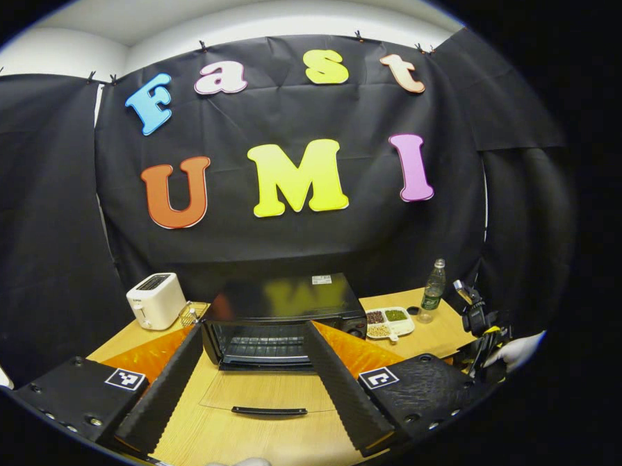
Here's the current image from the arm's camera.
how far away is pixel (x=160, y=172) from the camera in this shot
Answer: Approx. 65.2cm.
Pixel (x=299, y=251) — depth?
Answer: Approx. 75.0cm.
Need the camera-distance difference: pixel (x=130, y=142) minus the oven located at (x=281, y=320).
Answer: Approx. 25.0cm.
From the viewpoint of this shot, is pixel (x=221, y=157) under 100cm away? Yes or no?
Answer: Yes.
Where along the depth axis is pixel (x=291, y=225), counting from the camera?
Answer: Approx. 74.3cm.
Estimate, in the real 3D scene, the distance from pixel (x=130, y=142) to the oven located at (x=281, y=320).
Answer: Approx. 92.9cm.
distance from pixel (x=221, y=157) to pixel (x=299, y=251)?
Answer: Approx. 45.9cm.
